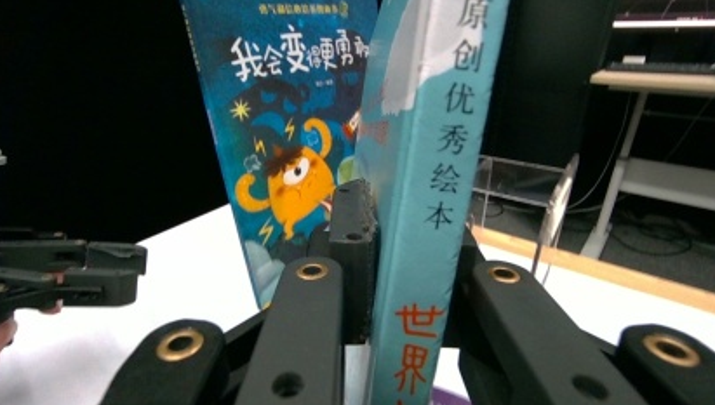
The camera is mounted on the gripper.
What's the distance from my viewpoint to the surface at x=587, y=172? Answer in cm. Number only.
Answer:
167.1
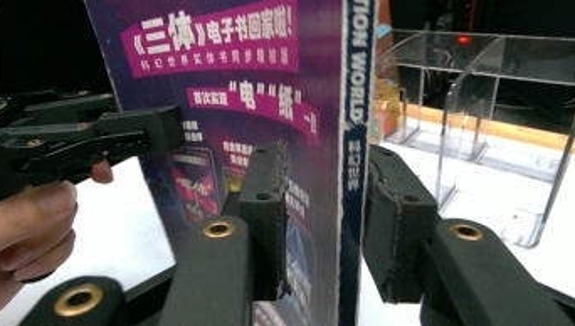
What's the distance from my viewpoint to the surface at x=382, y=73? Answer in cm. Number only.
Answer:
42.1
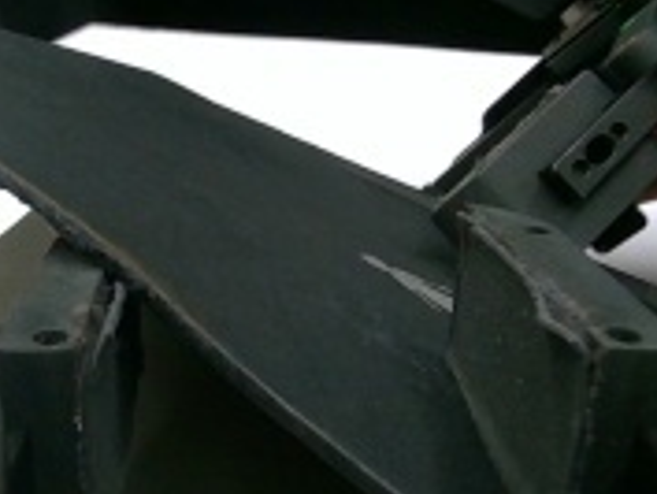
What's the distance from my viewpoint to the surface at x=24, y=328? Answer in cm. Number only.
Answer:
7.4
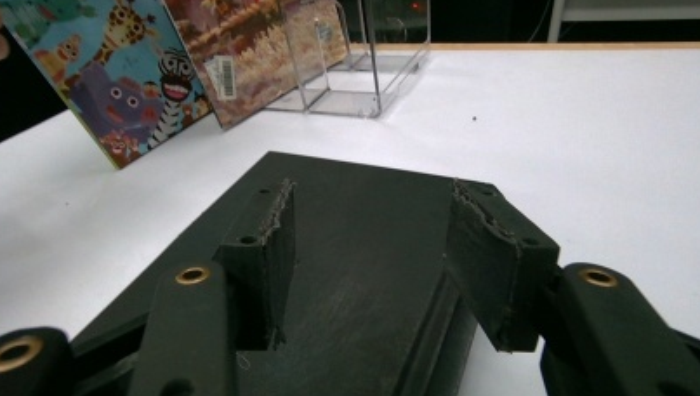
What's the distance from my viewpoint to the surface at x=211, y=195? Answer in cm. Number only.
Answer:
29.2
